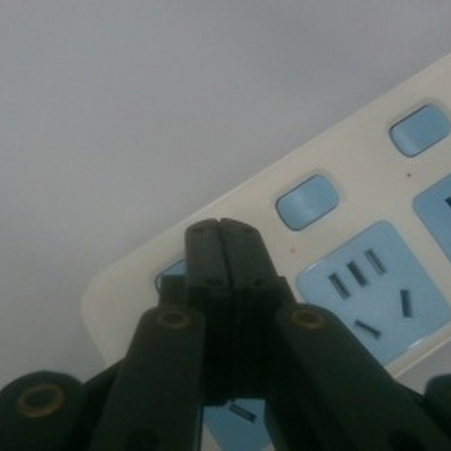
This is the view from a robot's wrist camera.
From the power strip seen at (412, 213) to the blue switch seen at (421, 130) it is 2.6 cm.
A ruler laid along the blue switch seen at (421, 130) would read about 1.8 cm.
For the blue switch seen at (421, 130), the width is 1.2 cm.
